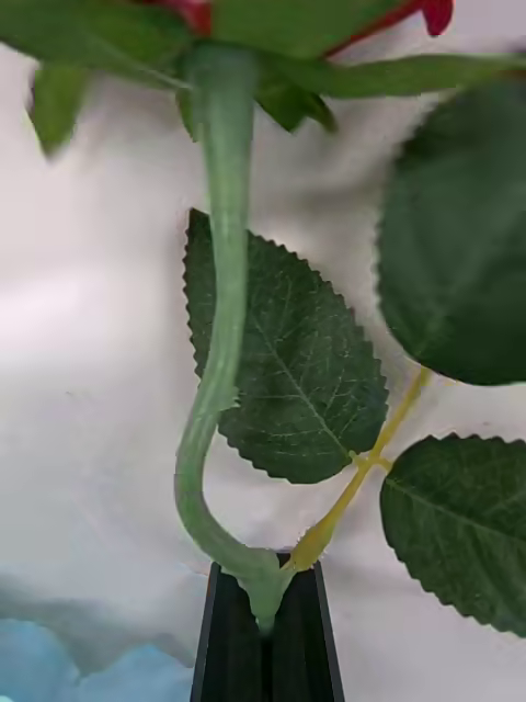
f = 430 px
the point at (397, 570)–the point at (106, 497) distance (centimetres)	7.0
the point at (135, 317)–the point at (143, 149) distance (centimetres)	3.4
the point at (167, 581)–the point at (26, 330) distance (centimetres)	6.8
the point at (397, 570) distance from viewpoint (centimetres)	10.0
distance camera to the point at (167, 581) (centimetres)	10.4
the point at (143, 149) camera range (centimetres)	8.6
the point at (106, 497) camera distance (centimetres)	10.1
